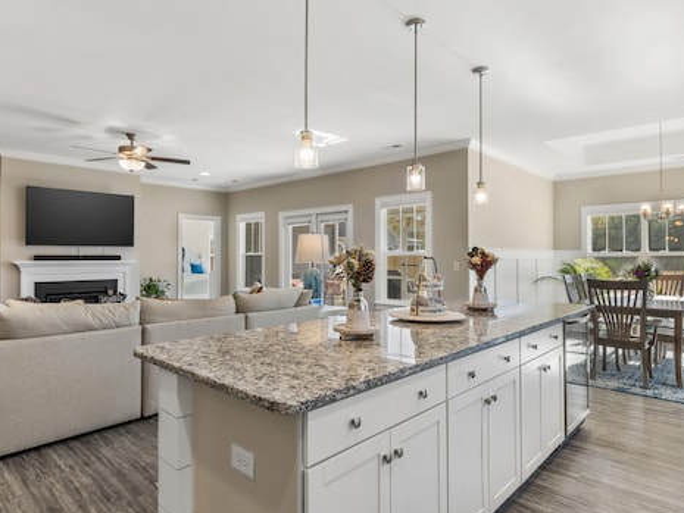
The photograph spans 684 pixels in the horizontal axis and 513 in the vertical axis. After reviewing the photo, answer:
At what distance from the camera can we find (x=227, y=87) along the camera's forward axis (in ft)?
12.3

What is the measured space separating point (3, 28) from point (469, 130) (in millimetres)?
4216

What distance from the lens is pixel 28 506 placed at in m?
2.26

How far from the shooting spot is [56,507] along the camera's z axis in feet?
7.40

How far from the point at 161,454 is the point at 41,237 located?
216 inches

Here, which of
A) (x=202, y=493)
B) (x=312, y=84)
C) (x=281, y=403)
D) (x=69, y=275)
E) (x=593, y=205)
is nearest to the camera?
(x=281, y=403)

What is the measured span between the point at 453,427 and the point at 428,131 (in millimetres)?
3808

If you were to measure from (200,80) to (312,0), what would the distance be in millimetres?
1495

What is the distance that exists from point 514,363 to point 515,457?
19.3 inches

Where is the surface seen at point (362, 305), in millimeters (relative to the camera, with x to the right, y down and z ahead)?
(97, 233, 2118)

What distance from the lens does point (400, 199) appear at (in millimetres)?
6066

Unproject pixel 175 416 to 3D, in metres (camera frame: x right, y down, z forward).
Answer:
(-0.65, 0.63, 1.70)

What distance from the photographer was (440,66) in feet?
11.0

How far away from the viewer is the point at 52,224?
601cm

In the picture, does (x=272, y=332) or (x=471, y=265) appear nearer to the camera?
(x=272, y=332)

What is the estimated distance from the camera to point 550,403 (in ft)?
9.09

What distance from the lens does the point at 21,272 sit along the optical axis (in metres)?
5.80

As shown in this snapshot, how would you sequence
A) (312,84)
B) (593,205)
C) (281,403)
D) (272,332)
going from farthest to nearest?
(593,205) → (312,84) → (272,332) → (281,403)

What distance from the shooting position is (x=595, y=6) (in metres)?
2.57

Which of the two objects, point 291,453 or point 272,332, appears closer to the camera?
point 291,453

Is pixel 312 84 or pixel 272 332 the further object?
pixel 312 84

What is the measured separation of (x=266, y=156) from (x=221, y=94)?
7.64 feet

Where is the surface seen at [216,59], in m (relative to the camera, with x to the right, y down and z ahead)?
(-0.92, -1.45, 3.20)
